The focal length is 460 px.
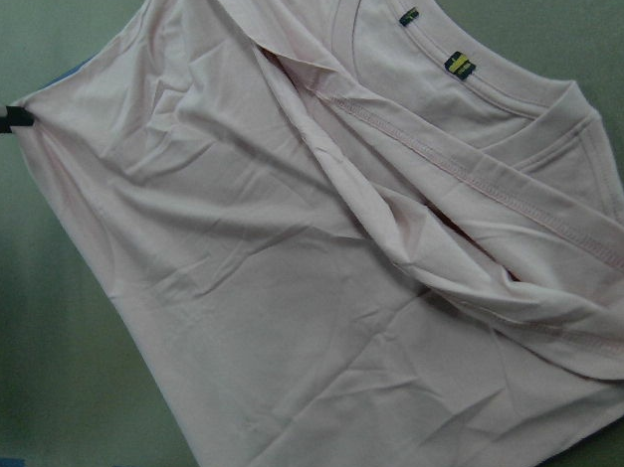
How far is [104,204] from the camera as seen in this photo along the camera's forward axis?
0.404m

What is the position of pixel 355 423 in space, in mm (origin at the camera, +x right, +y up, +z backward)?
(28, -123, -296)

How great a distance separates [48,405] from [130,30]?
0.377 meters

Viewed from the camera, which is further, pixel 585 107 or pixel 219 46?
pixel 219 46

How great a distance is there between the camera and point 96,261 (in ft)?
1.312

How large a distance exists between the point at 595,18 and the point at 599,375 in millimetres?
189

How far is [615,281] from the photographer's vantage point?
0.767 feet

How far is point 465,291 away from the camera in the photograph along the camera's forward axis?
0.256m

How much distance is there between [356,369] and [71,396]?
1.010ft

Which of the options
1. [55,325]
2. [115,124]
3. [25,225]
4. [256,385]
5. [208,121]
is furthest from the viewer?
[25,225]

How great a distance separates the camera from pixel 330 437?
30.4 centimetres

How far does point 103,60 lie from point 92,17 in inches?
2.71

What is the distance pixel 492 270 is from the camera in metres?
0.259

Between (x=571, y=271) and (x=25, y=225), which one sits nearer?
(x=571, y=271)

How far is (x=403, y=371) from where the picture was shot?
28.2 cm

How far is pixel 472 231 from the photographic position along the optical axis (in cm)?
26.5

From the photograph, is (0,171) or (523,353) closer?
(523,353)

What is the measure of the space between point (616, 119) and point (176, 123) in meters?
0.309

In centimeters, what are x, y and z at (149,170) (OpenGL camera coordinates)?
(-13.7, 5.4, -39.1)

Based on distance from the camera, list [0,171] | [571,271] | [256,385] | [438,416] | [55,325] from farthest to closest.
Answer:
[0,171] > [55,325] > [256,385] > [438,416] > [571,271]

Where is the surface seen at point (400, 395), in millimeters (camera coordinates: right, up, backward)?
(54, -100, -281)

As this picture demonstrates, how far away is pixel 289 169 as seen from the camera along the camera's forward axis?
33.0 cm

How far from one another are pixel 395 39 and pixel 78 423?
1.429 feet
